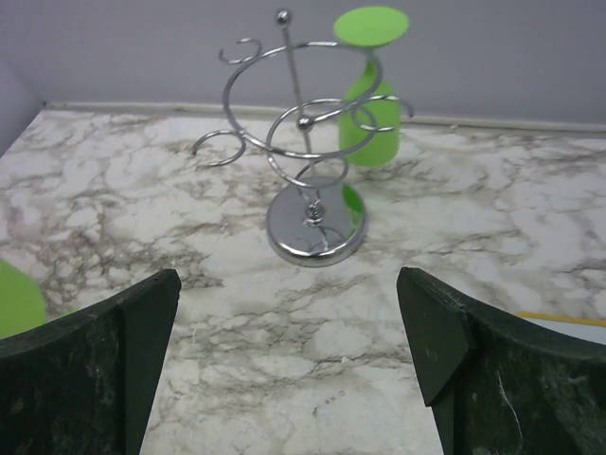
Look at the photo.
Question: Estimate depth: the surface at (83, 195).
a: 1.07 m
b: 0.64 m
c: 0.38 m
d: 0.23 m
Answer: b

Question: Estimate depth: the surface at (3, 196).
a: 0.41 m
b: 0.66 m
c: 0.26 m
Answer: b

Question: Estimate depth: the surface at (203, 64).
a: 0.66 m
b: 1.32 m
Answer: a

Question: Estimate depth: the surface at (449, 268).
a: 0.48 m
b: 0.28 m
c: 0.17 m
Answer: a

